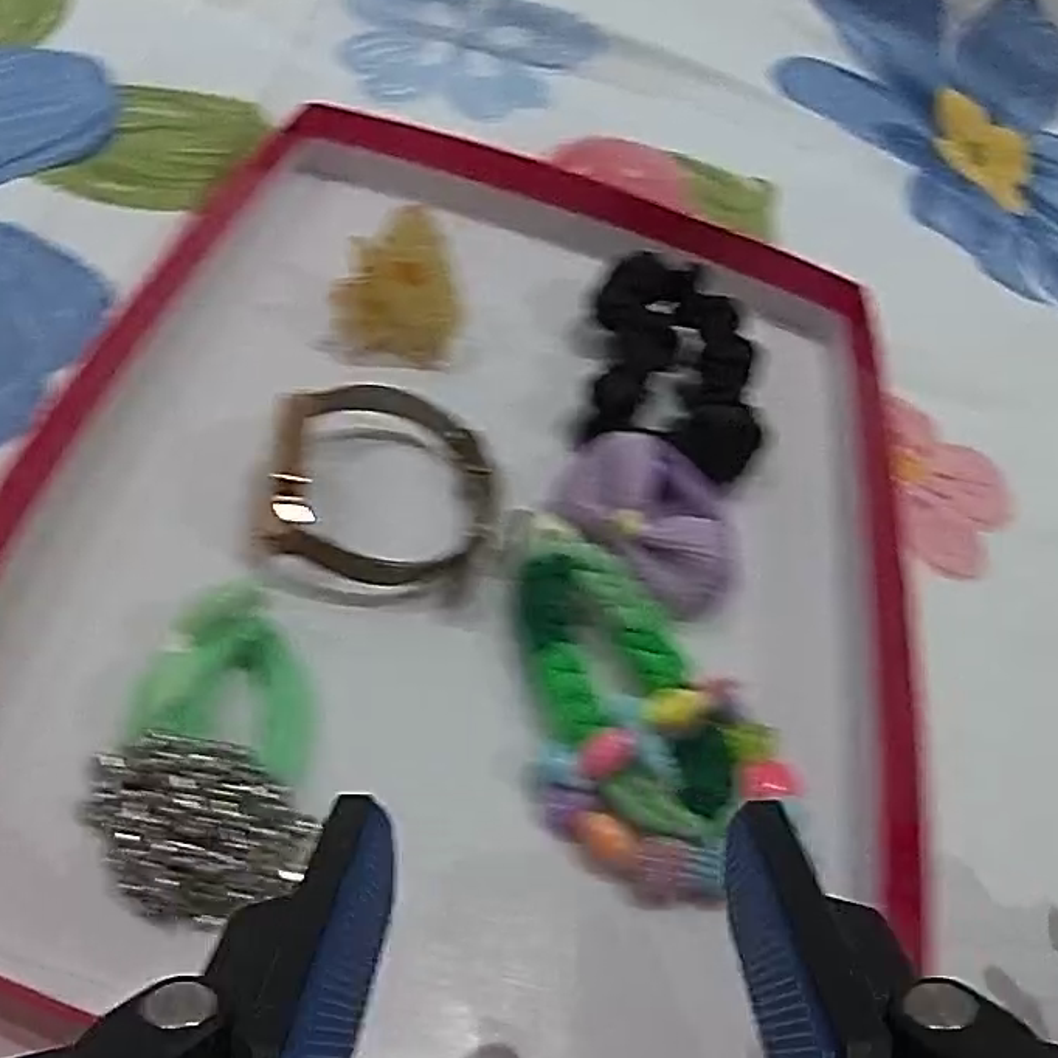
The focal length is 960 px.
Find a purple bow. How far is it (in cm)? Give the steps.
Pixel: (632, 495)
Edge pixels: (580, 451), (730, 579)
Apparent size = √((730 - 580)² + (579 - 451)²) = 197 px
Physical size ≈ 5.1 cm
Distance = focal length × physical size / apparent size = 960 × 5.1 / 197 = 24.9 cm
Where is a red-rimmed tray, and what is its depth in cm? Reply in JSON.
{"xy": [563, 1021], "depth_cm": 17.8}
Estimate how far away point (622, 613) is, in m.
0.23
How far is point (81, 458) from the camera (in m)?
0.21
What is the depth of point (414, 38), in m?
0.36
